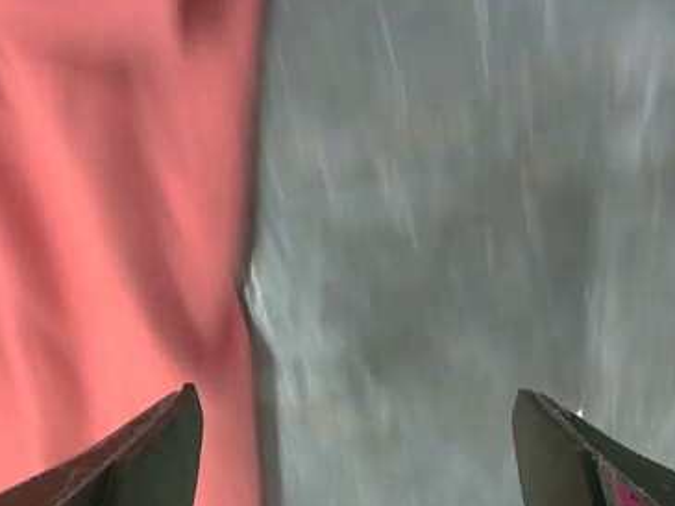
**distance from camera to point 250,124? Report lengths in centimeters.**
19.4cm

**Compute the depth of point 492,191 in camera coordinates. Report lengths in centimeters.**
18.7cm

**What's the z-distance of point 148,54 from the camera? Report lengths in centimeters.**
19.1cm

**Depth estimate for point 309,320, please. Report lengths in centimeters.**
20.0cm

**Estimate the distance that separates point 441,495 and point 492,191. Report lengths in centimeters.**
8.6cm

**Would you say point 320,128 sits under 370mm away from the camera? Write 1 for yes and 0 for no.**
1

